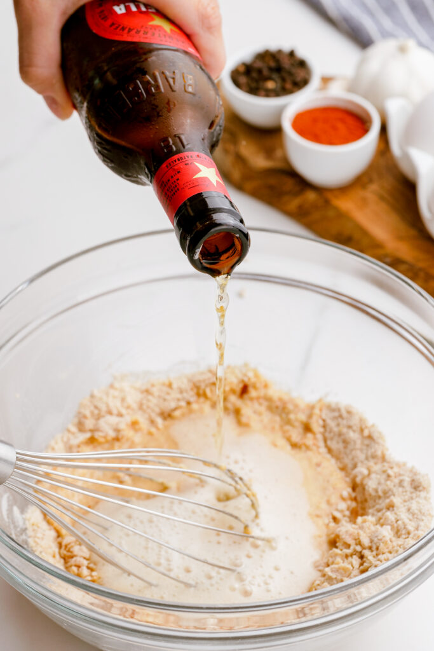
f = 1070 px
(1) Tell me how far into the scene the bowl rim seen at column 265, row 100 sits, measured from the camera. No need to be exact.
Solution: Around 74 cm
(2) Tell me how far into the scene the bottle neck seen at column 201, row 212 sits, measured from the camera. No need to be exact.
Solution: Around 48 cm
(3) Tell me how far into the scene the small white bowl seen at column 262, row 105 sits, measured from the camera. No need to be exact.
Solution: Around 74 cm
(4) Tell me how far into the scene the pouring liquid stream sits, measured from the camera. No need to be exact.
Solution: Around 56 cm
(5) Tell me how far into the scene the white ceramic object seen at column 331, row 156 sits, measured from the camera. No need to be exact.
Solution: Around 70 cm
